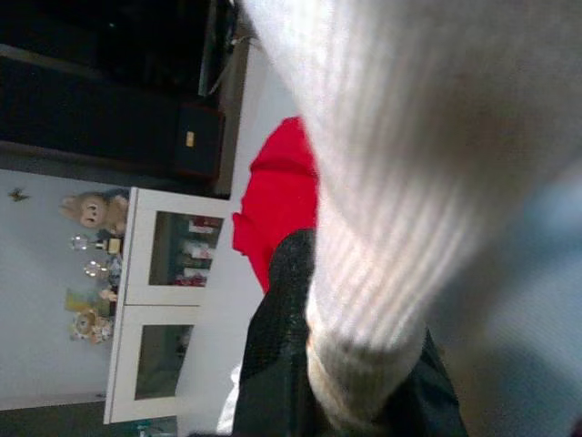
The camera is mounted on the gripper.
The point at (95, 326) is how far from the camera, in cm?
127.4 cm
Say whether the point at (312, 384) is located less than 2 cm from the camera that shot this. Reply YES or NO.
NO
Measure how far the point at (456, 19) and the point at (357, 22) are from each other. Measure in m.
0.015 m
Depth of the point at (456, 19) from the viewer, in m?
0.055 m
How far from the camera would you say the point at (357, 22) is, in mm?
56 mm
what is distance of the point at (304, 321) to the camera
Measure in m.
0.064 m
